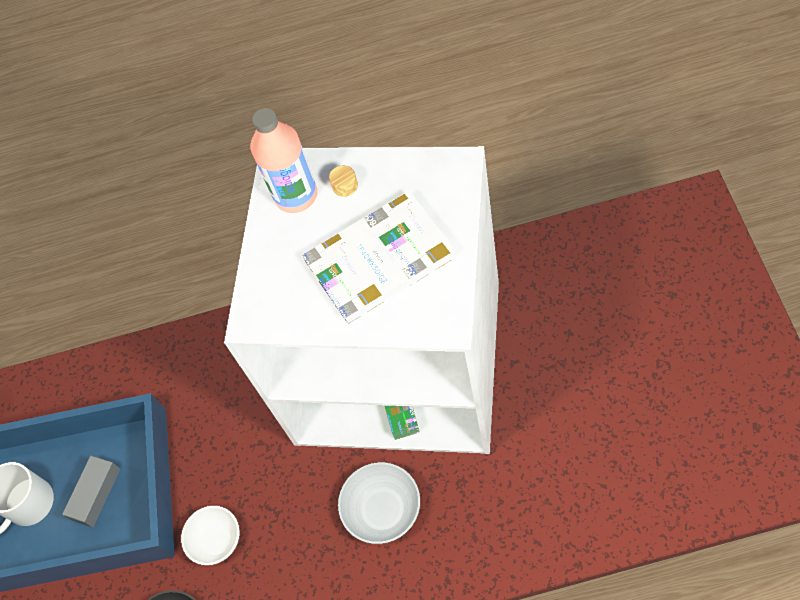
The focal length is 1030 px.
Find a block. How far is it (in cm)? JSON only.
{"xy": [91, 491], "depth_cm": 169.1}
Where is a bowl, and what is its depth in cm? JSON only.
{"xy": [210, 535], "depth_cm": 166.7}
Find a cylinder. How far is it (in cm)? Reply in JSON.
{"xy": [343, 181], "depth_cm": 142.2}
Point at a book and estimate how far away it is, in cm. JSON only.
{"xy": [379, 257], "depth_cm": 136.7}
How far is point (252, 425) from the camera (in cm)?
175.0
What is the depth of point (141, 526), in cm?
169.2
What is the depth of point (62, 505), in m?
1.727
